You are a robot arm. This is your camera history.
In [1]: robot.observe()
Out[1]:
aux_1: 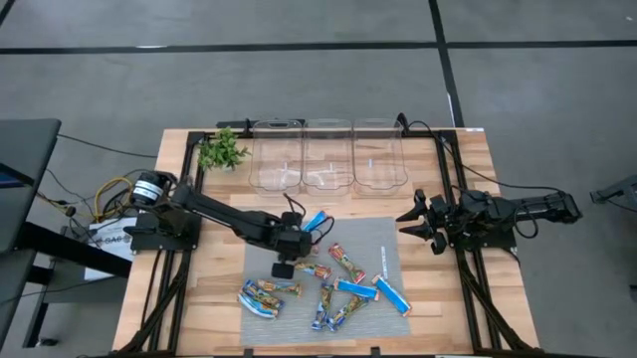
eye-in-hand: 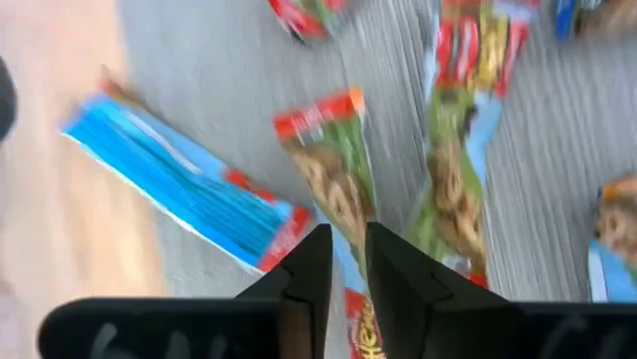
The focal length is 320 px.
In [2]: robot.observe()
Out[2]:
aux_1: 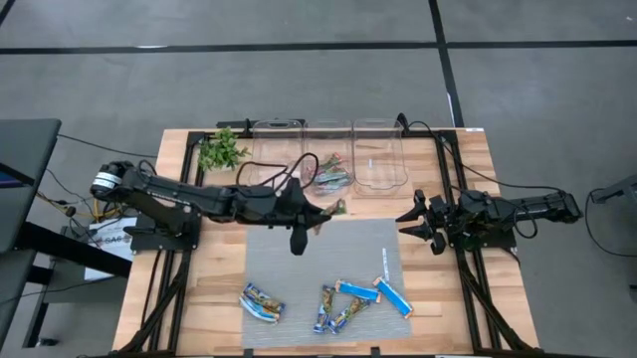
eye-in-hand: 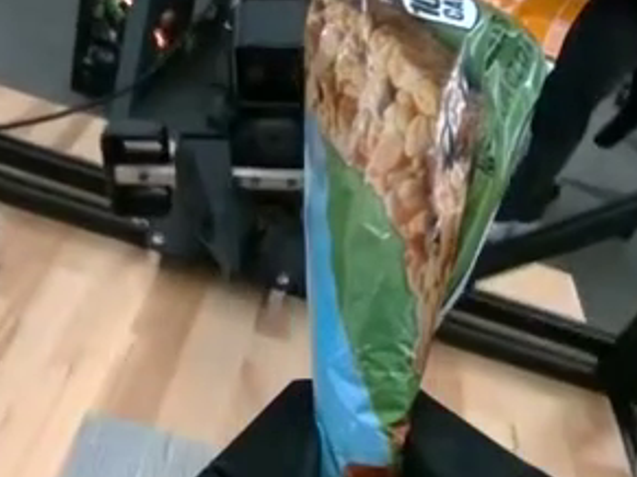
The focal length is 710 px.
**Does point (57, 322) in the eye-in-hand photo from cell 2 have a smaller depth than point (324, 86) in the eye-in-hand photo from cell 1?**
No

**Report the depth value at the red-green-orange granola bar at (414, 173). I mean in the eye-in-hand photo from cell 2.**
~9.2 centimeters

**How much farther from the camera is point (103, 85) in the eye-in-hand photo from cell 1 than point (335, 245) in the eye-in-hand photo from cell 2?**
9.0 centimeters

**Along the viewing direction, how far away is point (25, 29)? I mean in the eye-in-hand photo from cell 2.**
~282.2 centimeters

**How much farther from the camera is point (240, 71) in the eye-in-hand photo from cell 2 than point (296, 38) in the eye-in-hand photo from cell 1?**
20.1 centimeters

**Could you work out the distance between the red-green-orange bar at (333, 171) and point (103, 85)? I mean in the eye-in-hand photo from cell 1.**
~14.3 centimeters

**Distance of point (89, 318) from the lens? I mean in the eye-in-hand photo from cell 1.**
~3.4 centimeters

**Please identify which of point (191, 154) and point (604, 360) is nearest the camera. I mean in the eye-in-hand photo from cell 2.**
Point (191, 154)

